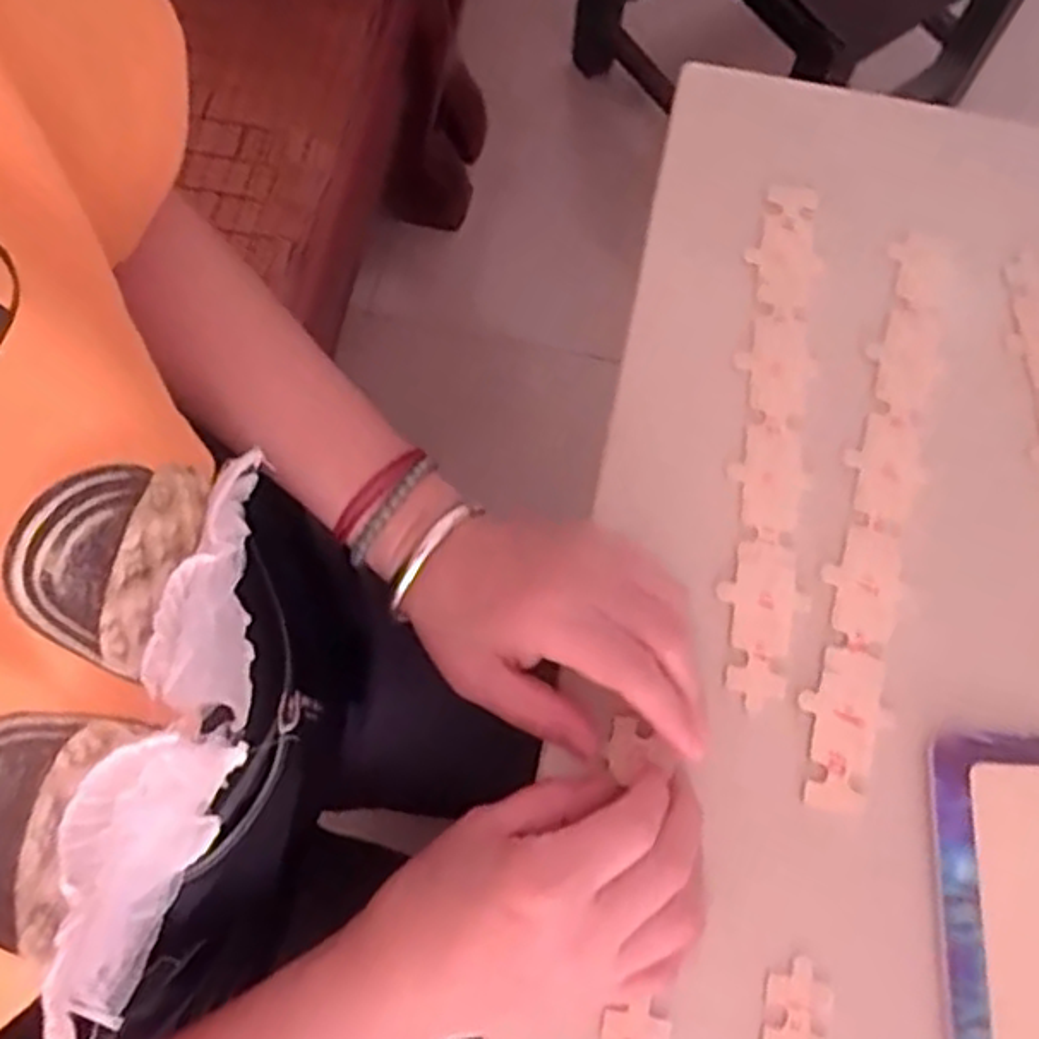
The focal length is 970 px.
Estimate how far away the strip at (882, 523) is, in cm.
41.6
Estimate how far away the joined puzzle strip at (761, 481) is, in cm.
43.0
